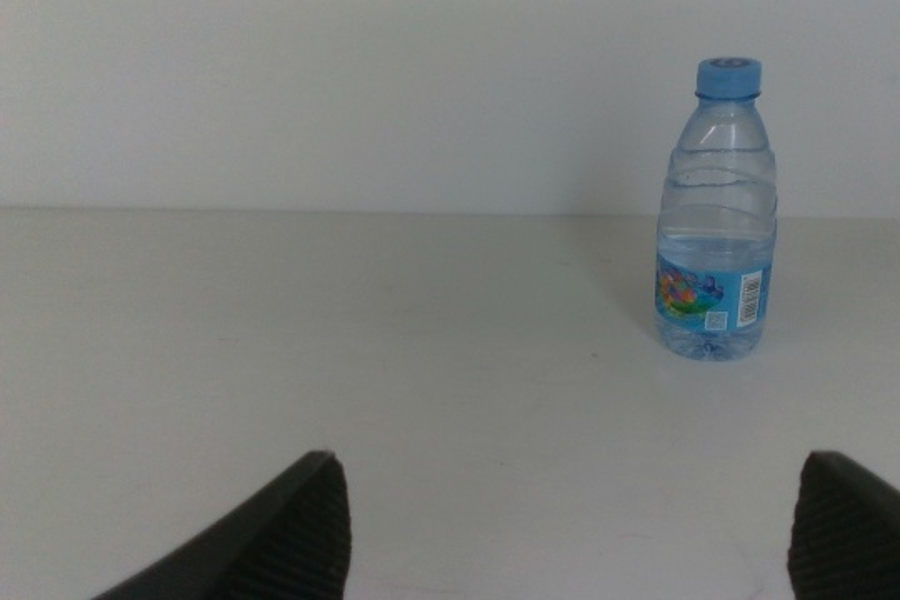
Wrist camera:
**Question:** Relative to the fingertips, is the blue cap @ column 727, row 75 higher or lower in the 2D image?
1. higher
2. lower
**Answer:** 1

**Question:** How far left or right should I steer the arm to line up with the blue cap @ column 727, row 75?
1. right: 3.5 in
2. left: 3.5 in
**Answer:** 1

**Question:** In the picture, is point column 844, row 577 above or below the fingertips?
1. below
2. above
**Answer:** 1

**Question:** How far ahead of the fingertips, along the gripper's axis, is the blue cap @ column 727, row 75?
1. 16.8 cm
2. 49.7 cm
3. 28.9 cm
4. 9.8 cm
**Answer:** 3

